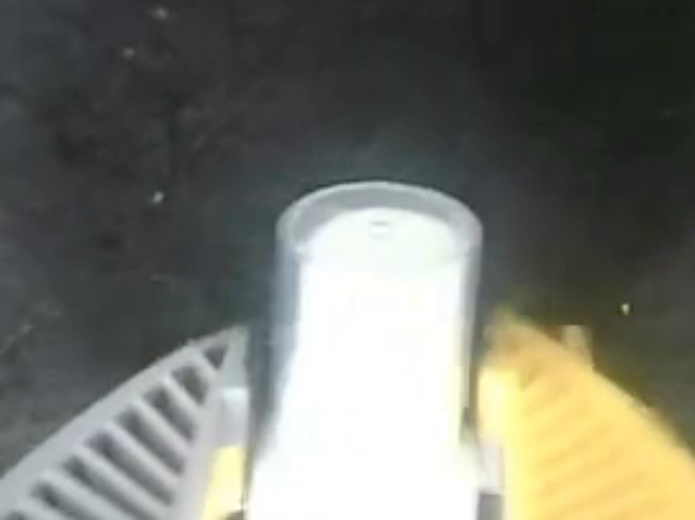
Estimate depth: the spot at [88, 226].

0.131 m.

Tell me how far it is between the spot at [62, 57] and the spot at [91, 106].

0.006 m.

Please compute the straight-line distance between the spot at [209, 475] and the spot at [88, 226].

0.035 m.

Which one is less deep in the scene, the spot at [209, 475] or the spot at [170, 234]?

The spot at [209, 475].

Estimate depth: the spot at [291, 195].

0.130 m.

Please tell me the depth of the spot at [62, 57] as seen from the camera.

0.119 m.

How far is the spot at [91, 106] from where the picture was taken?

0.122 m.

